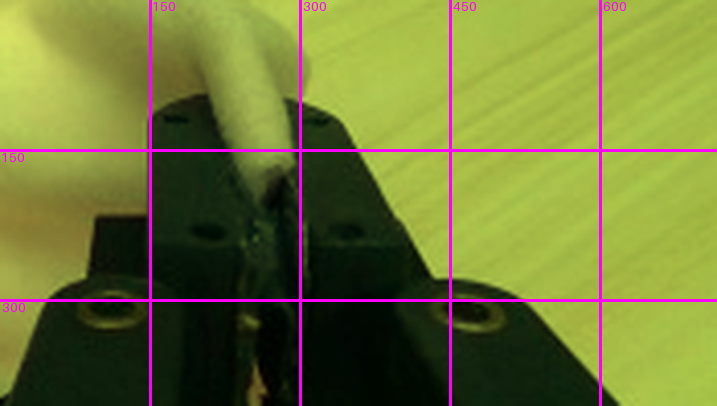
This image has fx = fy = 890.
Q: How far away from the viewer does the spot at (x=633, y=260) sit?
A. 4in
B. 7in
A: B.
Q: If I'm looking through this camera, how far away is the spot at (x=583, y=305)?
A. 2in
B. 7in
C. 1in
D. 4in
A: B.
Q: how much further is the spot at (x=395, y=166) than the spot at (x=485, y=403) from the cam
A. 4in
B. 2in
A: A.
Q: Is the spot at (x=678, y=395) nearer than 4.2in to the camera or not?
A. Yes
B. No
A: B.
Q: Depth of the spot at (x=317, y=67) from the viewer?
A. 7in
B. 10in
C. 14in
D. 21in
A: A.
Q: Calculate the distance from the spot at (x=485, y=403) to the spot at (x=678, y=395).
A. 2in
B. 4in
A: B.
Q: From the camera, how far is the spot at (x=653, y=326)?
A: 7in.
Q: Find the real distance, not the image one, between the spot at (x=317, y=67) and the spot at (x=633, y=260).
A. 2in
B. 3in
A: B.
